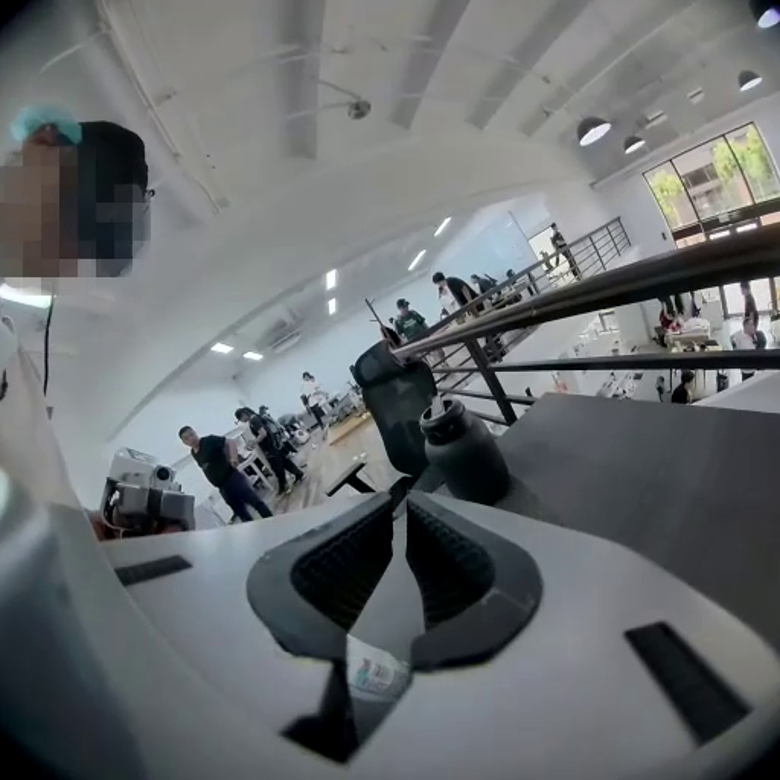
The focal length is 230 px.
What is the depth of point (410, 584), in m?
0.349
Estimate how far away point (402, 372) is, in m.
1.028
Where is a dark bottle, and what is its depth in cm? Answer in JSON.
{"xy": [459, 450], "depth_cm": 40.2}
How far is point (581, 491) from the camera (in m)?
0.315
